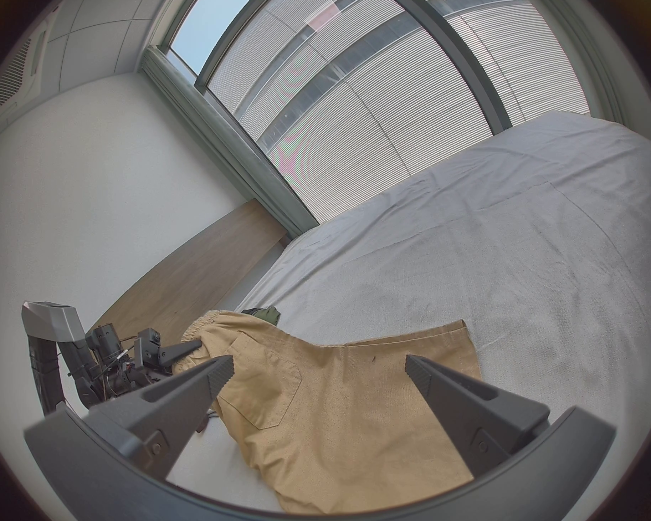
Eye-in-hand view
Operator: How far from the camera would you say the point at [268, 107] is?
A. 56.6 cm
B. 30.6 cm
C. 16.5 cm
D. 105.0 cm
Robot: D
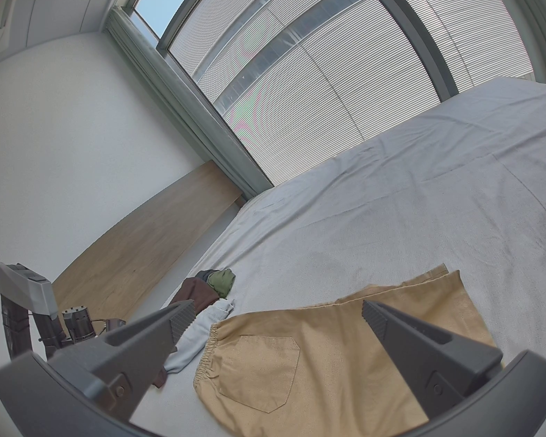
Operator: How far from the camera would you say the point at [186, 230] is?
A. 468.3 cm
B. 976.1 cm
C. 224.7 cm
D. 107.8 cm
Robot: D
